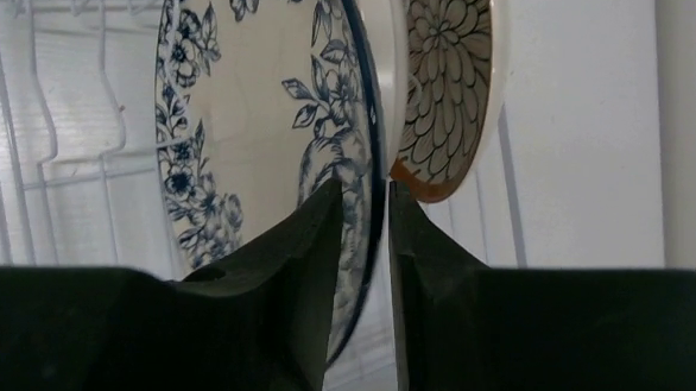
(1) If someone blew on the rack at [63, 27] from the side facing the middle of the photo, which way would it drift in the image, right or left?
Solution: Left.
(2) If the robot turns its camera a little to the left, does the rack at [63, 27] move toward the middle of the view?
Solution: Yes.
